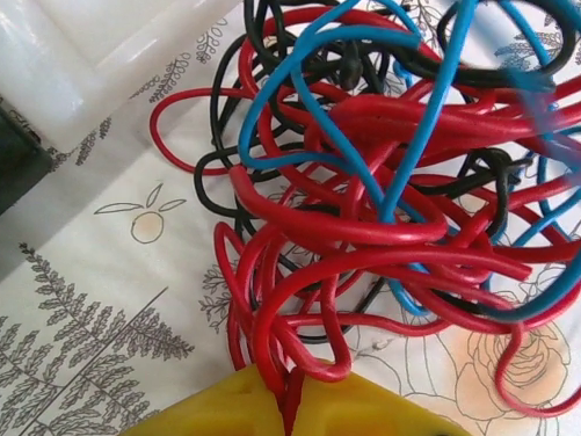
**Question:** Check which of the spot at (296,311) and the spot at (486,23) is farther from the camera.
**Answer:** the spot at (486,23)

**Question:** What's the distance to the spot at (452,191) from the camera position?
**Answer:** Approximately 87 mm.

**Question:** Between the spot at (216,35) and the spot at (452,191), what's the distance?
**Answer:** Close to 83 mm.

**Question:** Report the point-to-point distance between the spot at (322,233) and the spot at (402,43).
**Answer:** Around 38 mm.

